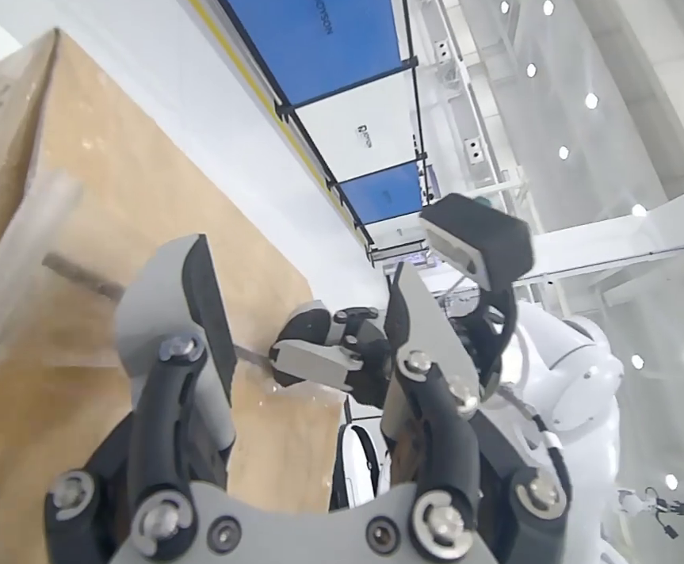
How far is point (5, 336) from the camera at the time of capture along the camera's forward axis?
0.341ft

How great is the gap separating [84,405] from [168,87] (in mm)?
1767

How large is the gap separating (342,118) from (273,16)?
1.114 m

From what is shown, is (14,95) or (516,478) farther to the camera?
(14,95)

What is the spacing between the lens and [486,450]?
80 millimetres

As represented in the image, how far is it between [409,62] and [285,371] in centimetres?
309.0

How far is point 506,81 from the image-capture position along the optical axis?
7613mm

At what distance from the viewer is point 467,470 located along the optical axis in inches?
2.74

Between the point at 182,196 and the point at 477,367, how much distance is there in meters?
0.226

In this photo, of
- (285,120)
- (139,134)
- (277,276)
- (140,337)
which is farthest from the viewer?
(285,120)

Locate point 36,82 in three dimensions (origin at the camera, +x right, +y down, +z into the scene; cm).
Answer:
(-12.1, -7.9, 13.1)

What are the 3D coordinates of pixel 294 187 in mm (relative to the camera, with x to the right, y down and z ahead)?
(-381, -773, 3041)

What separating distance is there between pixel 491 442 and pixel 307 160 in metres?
3.728

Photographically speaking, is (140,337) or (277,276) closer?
(140,337)

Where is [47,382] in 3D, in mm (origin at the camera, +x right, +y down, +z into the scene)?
(-97, 33, 114)

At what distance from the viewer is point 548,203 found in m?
7.703

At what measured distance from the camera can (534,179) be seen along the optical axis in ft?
25.326

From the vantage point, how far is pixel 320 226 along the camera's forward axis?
11.861 ft

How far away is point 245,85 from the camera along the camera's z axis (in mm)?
2388

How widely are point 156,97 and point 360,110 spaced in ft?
6.869

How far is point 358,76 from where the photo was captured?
2.800 meters

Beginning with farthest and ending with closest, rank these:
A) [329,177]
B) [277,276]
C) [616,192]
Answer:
[616,192]
[329,177]
[277,276]

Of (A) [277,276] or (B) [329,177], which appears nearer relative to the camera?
(A) [277,276]
